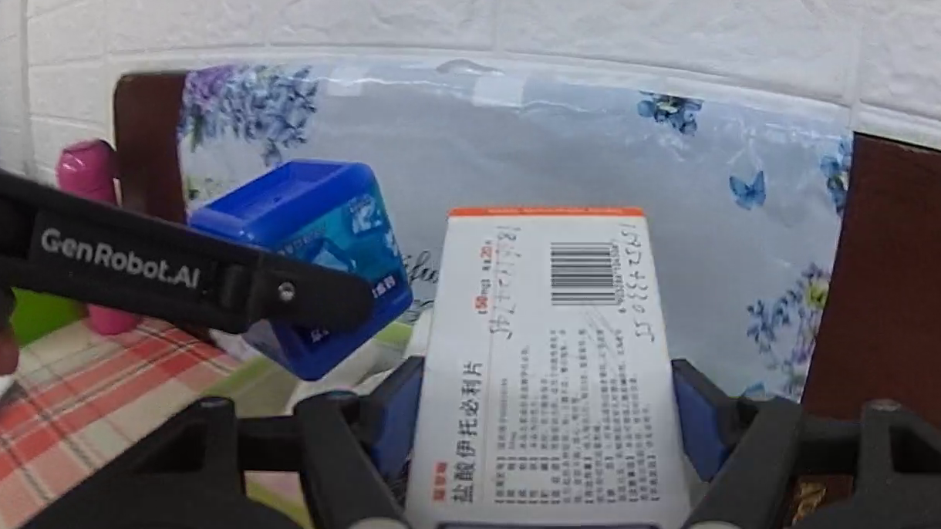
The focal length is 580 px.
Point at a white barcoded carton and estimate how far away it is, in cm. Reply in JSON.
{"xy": [545, 421], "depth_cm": 12.7}
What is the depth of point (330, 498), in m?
0.06
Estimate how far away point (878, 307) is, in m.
0.26
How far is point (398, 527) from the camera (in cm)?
5.9
